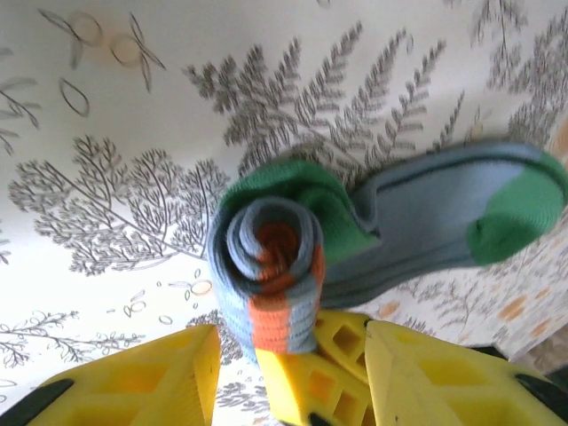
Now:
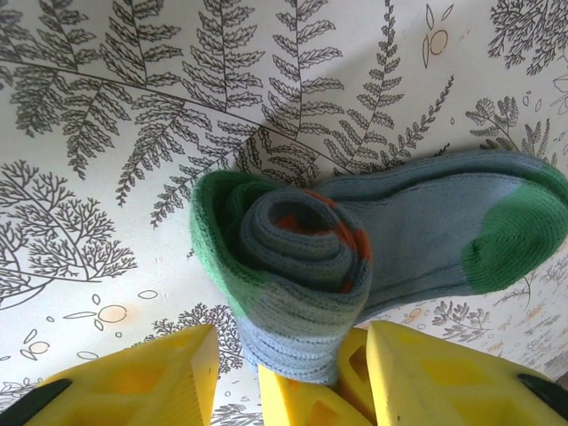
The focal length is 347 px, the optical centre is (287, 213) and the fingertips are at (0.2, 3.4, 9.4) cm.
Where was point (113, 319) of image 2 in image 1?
[198, 292]
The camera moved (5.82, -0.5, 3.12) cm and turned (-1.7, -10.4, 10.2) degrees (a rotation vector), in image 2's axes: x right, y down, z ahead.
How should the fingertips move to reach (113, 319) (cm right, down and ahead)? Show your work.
In image 1: (198, 292)
Lens distortion: small
Without the rotation = (198, 292) rotated by (1.7, 10.4, -10.2) degrees = (277, 288)
Disparity in x = 277 − 113 = 164 px
Pixels from centre = 277 − 287 = -10 px
Depth = (focal length × move right − pixels from centre × move ahead) ÷ disparity = (347 × 5.82 − (-10) × 3.12) ÷ 164 = (2019.54 − (-31.2)) ÷ 164 = 2050.74 ÷ 164 = 12.5 cm
Right of the camera = (x − centre x) × depth ÷ focal length = (113 − 287) × 12.5 ÷ 347 = -6.3 cm
Down from the camera = (y − centre y) × depth ÷ focal length = (319 − 213) × 12.5 ÷ 347 = 3.8 cm
From the fingertips = (right, down, depth) − fingertips = (-6.3, 3.8, 12.5) − (0.2, 3.4, 9.4) = (-6.5, 0.4, 3.1) cm
Between the fingers? no
